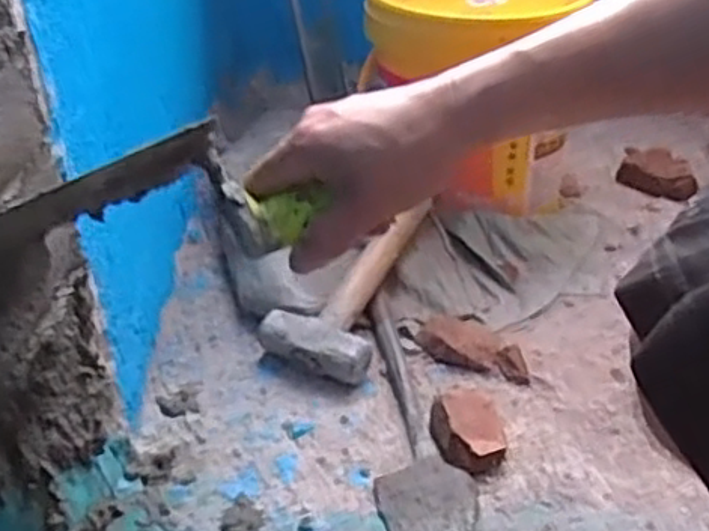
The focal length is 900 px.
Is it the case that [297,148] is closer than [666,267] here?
No

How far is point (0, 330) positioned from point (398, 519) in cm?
31.6

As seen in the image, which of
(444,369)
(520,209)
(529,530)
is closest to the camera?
(529,530)

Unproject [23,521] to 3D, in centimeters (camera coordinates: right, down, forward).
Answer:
(-21.1, 16.3, 58.0)

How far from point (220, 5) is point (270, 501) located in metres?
0.678

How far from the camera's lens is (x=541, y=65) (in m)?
0.474

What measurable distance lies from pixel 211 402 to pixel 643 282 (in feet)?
1.902

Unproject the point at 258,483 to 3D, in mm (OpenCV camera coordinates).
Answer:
(-76, 172, 714)

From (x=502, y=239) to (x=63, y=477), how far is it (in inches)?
20.77

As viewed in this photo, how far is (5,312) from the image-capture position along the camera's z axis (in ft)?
1.725

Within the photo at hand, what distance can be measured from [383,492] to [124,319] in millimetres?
248

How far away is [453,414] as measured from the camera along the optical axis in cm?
73.1

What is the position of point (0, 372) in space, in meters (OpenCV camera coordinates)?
(-0.202, 0.061, 0.517)

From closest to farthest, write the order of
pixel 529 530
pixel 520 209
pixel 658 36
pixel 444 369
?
pixel 658 36, pixel 529 530, pixel 444 369, pixel 520 209

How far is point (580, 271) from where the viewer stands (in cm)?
92.5

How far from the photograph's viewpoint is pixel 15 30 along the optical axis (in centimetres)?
50.7

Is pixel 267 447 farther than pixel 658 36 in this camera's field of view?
Yes

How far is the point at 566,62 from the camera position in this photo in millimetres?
472

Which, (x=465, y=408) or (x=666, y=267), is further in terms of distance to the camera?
(x=465, y=408)

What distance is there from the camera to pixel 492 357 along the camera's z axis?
0.816 metres

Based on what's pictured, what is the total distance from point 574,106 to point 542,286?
1.466 ft

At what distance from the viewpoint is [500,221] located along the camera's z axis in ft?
3.203

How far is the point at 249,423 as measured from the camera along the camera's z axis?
768mm
